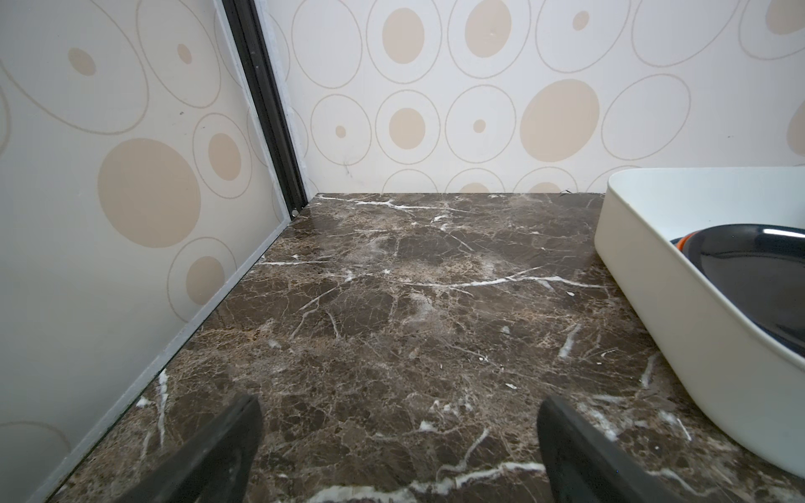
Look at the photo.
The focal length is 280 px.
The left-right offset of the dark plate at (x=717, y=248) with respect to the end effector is 10.1 inches right.
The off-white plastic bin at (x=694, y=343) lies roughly 8.1 inches from the fingertips.
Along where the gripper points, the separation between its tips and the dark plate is 5.4 inches.
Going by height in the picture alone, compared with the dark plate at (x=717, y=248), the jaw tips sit lower.
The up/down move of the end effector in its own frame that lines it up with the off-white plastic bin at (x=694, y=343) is 1.6 inches down.
